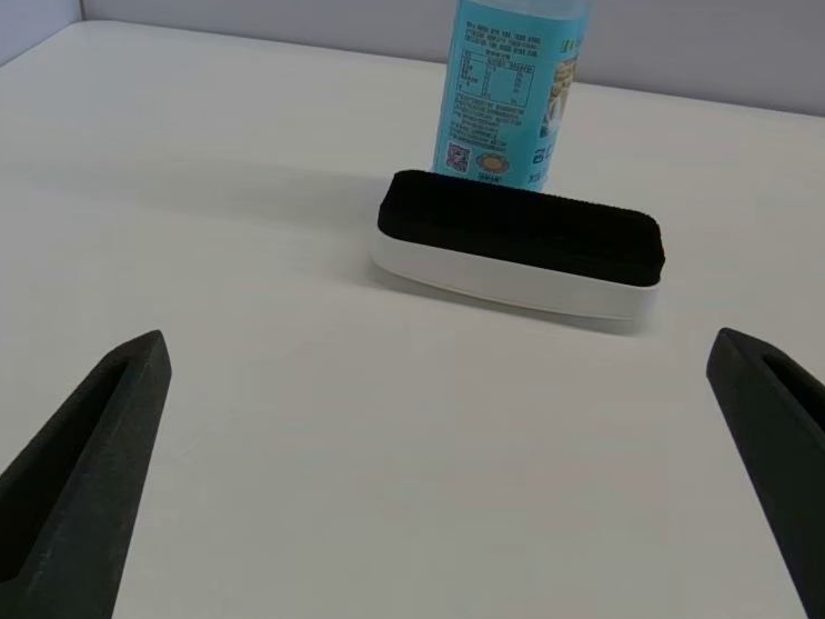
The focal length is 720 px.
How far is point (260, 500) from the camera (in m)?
0.230
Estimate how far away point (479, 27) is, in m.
0.320
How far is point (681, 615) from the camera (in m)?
0.213
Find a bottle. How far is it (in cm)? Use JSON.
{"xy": [520, 21], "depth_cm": 31.3}
